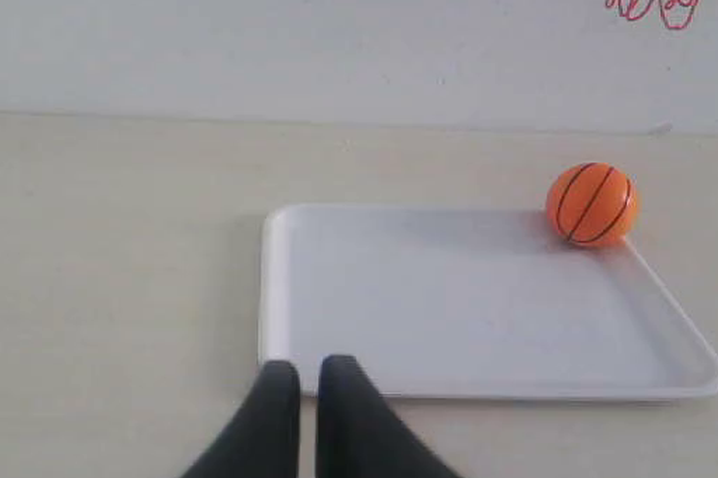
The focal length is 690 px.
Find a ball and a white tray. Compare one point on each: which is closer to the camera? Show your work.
Ball: pixel (592, 202), depth ≈ 47.4 cm
White tray: pixel (480, 356), depth ≈ 40.4 cm
Compare the depths: 40.4 < 47.4
Answer: white tray
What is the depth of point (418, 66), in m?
0.642
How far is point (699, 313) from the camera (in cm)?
44.7
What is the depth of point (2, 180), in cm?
55.6
